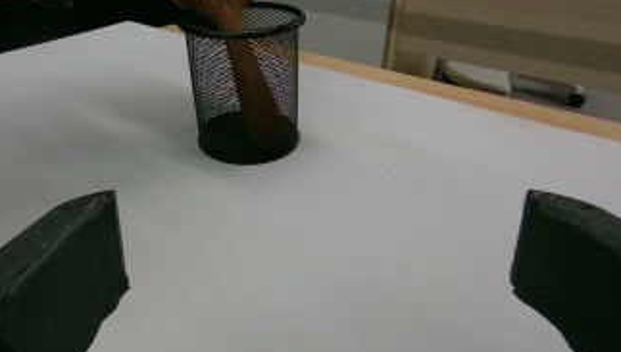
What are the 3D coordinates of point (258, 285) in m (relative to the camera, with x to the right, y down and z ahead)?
(-0.027, 0.057, 0.217)

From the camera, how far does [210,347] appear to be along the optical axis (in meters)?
0.185

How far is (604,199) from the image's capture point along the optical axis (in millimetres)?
295

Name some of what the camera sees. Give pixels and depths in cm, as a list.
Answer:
- cup (247, 93): 28.6 cm

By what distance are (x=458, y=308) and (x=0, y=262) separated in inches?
7.92

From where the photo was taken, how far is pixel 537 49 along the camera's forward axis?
1309mm

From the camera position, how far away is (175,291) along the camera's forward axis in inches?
8.27

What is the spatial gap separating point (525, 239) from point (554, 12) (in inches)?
55.21

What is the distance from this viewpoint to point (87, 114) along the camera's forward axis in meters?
0.372

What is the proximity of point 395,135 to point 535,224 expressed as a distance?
0.279 meters

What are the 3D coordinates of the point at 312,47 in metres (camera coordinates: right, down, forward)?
(0.004, -0.511, 1.667)

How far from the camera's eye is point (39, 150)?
316 mm

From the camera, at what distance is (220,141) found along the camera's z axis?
30.7 centimetres

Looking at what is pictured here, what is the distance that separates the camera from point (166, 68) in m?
0.478

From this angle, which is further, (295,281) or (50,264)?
(295,281)

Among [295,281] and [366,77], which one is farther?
[366,77]

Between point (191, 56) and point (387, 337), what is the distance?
0.217 meters

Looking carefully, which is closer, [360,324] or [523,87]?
[360,324]
